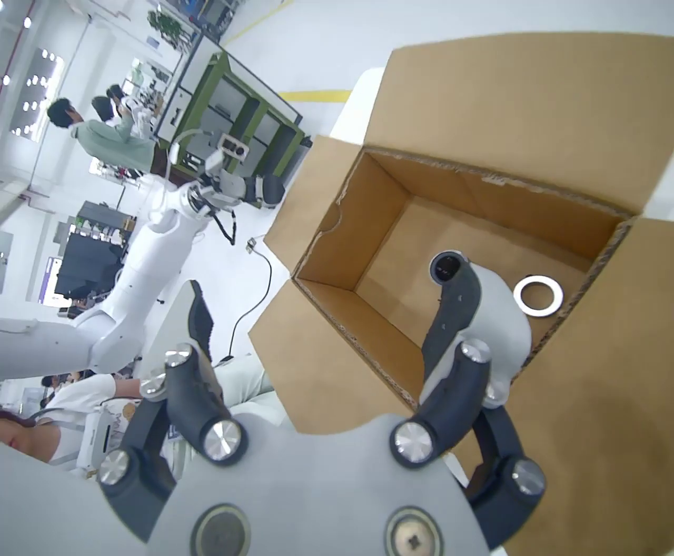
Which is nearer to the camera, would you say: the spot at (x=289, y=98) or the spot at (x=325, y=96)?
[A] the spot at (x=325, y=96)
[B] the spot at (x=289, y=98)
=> A
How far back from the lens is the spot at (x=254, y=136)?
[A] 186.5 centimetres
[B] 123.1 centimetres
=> A
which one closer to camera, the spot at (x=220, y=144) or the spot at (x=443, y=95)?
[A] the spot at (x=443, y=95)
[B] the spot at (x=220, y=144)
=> A
